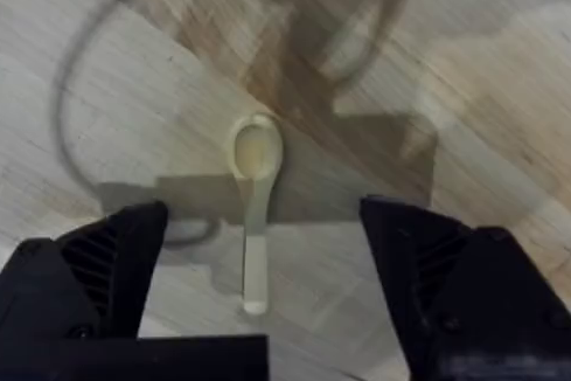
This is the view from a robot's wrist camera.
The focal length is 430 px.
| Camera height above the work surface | 7.2 in |
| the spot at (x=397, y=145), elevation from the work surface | 0.0 in |
